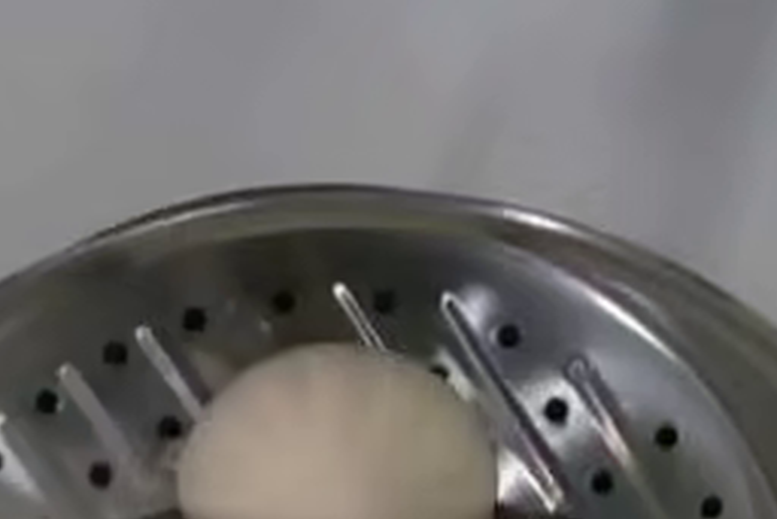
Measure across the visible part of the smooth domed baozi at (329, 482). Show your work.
True size ≈ 7.6 cm
Opposite edges: (178, 491), (493, 474)
Size in the image = √((493 − 178)² + (491 − 474)²) = 315 px
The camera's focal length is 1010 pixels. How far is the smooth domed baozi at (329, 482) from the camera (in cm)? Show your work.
Distance from the camera = focal length × true size ÷ size in the image = 1010 × 7.6 ÷ 315 = 24.4 cm
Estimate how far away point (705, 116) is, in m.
0.427
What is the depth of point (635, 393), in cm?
27.9
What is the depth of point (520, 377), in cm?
27.9
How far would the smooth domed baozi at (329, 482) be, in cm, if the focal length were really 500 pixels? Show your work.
Distance from the camera = focal length × true size ÷ size in the image = 500 × 7.6 ÷ 315 = 12.1 cm
